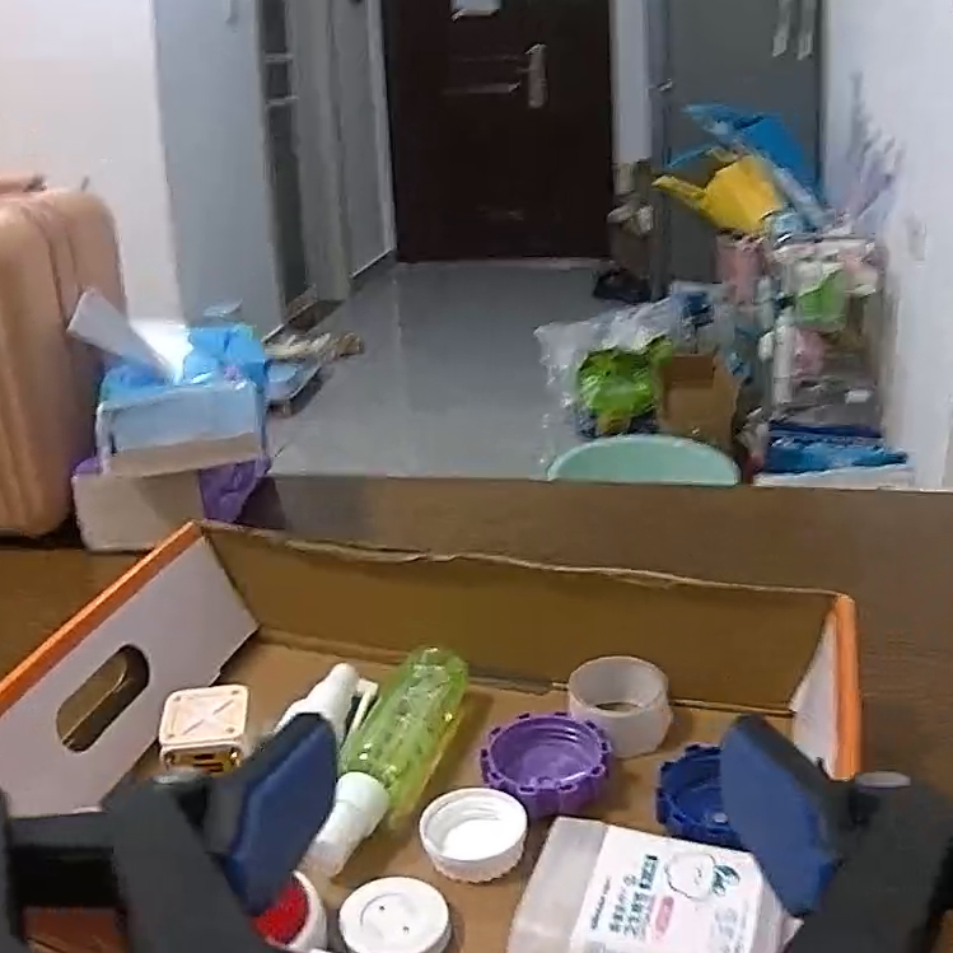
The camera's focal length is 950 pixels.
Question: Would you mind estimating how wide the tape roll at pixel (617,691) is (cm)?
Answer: Roughly 4 cm.

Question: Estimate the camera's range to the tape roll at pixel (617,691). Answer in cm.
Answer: Roughly 43 cm.

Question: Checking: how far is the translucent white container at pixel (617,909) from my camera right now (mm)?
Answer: Roughly 281 mm.

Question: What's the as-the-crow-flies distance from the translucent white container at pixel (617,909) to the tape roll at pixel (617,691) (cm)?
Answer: Roughly 15 cm.

